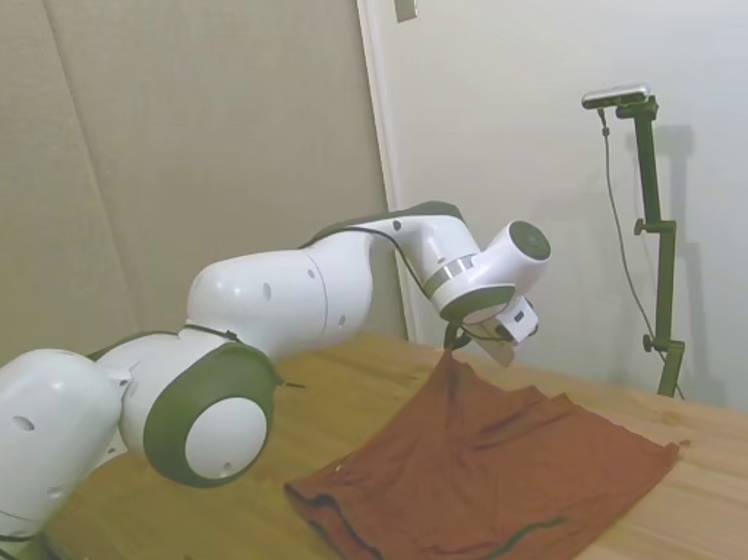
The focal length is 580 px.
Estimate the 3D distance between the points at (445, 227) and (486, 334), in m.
0.230
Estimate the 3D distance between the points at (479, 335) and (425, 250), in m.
0.233
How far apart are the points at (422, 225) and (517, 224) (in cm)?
12.9
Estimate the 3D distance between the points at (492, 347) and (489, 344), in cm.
0.7
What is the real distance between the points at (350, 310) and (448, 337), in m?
0.464
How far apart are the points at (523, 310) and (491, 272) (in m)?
0.164
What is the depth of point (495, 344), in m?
0.927
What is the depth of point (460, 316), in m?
0.757
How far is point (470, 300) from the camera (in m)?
0.743
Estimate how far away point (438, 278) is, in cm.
75.9
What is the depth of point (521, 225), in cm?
78.3
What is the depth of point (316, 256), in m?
0.587
